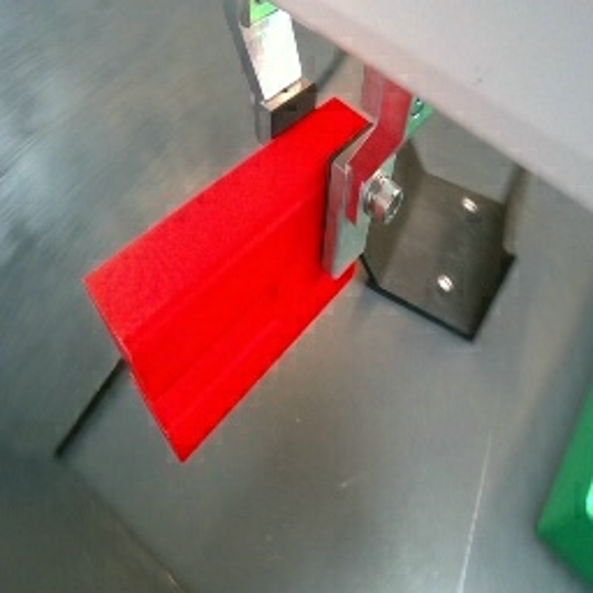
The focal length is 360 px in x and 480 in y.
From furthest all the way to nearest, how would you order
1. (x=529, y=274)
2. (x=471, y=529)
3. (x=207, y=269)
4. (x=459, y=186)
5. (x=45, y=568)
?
(x=459, y=186), (x=529, y=274), (x=471, y=529), (x=45, y=568), (x=207, y=269)

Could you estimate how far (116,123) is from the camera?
28.5cm

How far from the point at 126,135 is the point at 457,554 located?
32.1 centimetres

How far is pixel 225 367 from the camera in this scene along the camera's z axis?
5.27 inches

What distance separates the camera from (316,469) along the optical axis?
236 millimetres

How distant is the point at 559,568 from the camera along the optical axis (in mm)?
206

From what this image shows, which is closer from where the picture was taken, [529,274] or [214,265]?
[214,265]

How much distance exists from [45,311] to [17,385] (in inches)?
1.53

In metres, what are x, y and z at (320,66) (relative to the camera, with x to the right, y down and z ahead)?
(0.037, -0.209, 0.431)

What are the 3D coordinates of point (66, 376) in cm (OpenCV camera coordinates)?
(-15.3, 4.0, 24.7)

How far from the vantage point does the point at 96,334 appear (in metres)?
0.260

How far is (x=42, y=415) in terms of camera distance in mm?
237

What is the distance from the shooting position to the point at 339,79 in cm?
44.0

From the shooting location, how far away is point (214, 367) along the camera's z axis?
0.128 metres

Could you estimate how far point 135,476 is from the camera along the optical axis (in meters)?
0.239

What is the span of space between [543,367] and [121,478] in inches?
11.85

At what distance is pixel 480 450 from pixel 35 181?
0.331 m

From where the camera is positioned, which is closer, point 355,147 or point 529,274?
point 355,147

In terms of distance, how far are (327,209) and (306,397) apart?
0.148m

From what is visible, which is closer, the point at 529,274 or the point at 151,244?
the point at 151,244

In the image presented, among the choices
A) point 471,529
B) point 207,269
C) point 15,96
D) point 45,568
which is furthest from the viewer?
point 15,96

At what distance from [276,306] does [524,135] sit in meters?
0.095

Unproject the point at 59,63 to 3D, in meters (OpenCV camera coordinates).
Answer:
(-0.171, -0.131, 0.266)
